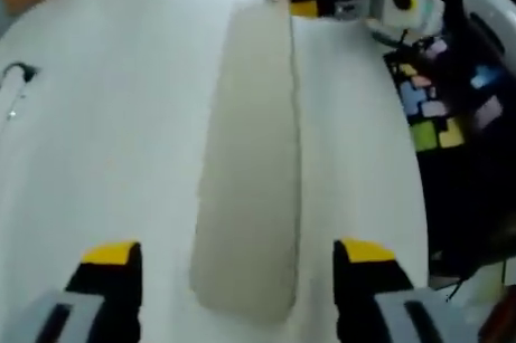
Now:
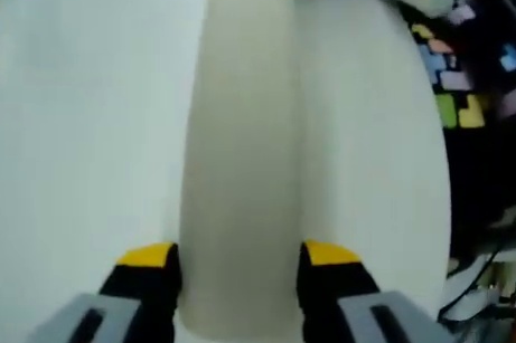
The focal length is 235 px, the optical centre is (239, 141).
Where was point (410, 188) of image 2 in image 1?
[380, 194]
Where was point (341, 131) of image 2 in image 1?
[320, 152]
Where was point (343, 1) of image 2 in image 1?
[330, 54]
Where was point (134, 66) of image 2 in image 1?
[175, 106]
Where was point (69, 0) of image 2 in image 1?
[118, 48]
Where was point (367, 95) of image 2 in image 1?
[343, 126]
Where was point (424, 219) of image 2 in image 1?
[396, 220]
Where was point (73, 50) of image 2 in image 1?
[125, 89]
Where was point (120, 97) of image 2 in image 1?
[164, 127]
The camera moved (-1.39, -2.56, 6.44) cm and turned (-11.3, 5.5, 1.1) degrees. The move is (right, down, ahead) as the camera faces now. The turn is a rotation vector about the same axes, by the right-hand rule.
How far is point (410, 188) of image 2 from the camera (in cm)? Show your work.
In image 1: (380, 194)
Lens distortion: too large to triangulate
Depth by eye: about 13.5 cm
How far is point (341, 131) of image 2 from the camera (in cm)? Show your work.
In image 1: (320, 152)
Lens distortion: too large to triangulate
Depth by eye: about 14.5 cm
